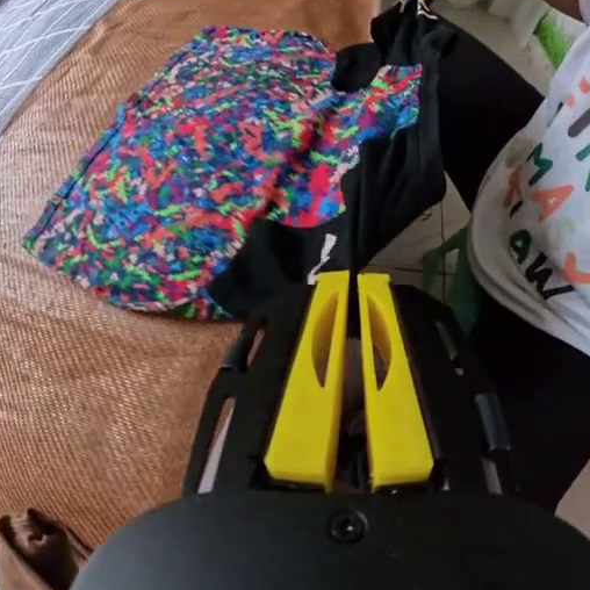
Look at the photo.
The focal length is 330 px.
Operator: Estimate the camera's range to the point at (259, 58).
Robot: about 24.2 inches
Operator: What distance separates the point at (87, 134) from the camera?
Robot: about 24.0 inches
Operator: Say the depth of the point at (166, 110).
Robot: about 23.2 inches
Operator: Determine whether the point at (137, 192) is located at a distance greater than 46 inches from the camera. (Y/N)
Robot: N
